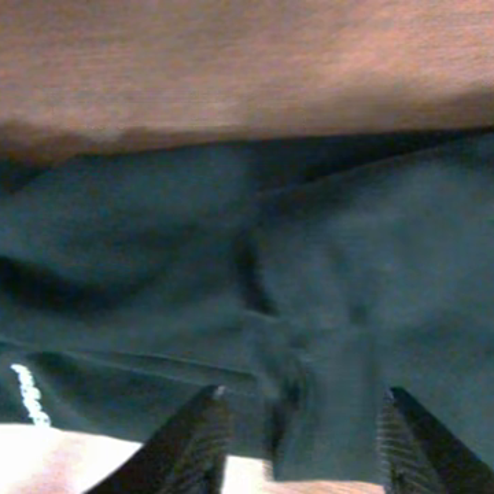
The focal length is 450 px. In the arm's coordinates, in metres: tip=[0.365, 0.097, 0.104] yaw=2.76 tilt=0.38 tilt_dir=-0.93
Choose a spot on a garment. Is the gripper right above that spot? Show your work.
Garment: at (303, 272)
Where the gripper would land: (379, 279)
Offset right in the image ≈ -0.031 m
Offset up in the image ≈ 0.002 m
Image right, in the arm's axes = (cos(yaw), sin(yaw)) = (cos(2.76), sin(2.76)) = (-0.928, 0.372)
Image up, in the arm's axes = (-sin(yaw), cos(yaw)) = (-0.372, -0.928)
Move = offset right * image right + offset up * image up = -0.031 * (-0.928, 0.372) + 0.002 * (-0.372, -0.928) = (0.028, -0.013) m
Target = tip + move = (0.365, 0.097) + (0.028, -0.013) = (0.393, 0.084) m
Distance to move = sqrt(0.028^2 + (-0.013)^2) = 0.031 m
Lined up (within 0.02 m)? 0.031 >= 0.02, so no
